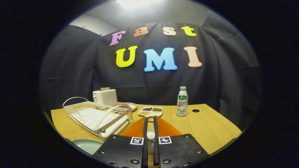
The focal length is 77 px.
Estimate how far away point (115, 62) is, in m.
0.814
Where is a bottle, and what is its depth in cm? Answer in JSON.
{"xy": [182, 101], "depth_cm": 37.7}
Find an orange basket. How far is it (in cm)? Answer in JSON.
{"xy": [167, 129], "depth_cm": 9.0}
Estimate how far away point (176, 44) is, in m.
0.683
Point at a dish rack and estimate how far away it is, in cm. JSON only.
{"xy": [93, 115], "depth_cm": 33.0}
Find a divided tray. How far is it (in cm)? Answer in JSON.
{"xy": [150, 112], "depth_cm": 44.9}
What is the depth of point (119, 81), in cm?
82.1
